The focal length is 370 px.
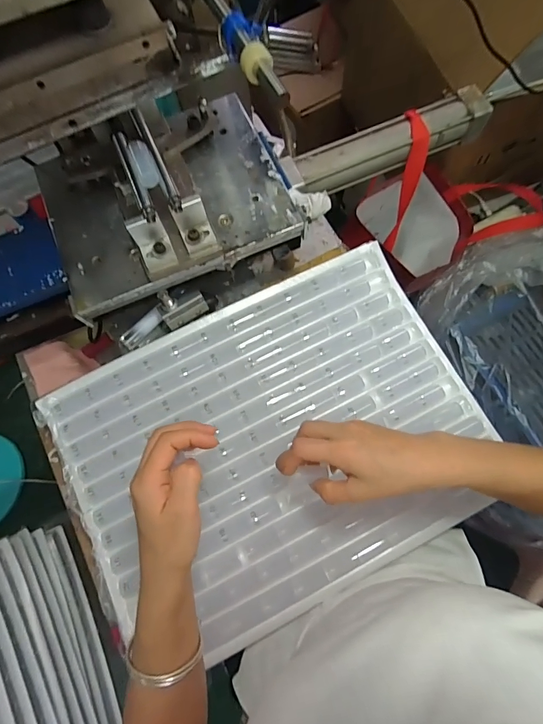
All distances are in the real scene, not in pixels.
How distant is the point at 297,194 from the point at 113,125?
19.9cm

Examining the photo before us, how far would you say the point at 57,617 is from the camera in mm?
641

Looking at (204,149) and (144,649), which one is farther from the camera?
(204,149)

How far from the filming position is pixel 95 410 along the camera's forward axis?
1.440 ft

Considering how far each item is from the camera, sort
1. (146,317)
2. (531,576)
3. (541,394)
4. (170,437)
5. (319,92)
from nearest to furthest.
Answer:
(170,437), (146,317), (531,576), (541,394), (319,92)

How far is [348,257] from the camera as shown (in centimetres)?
48.1

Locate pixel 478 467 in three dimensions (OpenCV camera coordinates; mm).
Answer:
(174, 89, 314)

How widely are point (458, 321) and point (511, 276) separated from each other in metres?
0.123

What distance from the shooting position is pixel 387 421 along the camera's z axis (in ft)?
1.408

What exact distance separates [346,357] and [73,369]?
1.360ft

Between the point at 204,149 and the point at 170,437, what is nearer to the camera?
the point at 170,437

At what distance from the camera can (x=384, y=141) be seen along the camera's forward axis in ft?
1.573

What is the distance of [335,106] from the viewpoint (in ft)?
3.423

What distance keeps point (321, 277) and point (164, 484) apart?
31.3cm

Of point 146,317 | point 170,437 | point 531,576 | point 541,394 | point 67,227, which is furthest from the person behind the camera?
point 541,394

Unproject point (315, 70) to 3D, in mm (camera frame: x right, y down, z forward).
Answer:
(131, -861, 1104)

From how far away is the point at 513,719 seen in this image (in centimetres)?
16.3

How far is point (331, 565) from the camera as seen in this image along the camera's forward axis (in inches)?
15.89

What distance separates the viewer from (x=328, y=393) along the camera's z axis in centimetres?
44.4

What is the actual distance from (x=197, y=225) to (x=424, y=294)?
559mm

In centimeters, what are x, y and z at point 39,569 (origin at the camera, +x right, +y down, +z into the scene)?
(-40.8, 36.6, 66.1)

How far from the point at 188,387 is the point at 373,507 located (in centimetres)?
25.1
